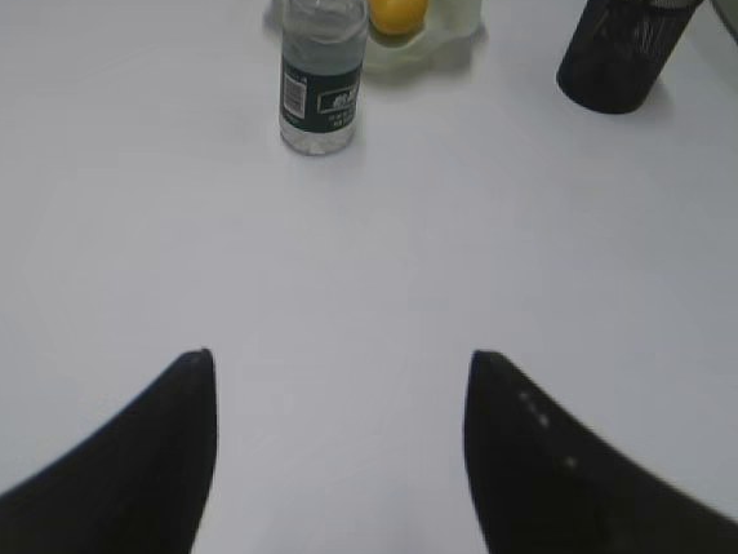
[INFO] range to the bottle at column 327, row 9: 40 cm.
[INFO] Cam view up-or-down from the gripper axis for the bottle at column 327, row 9: Up.
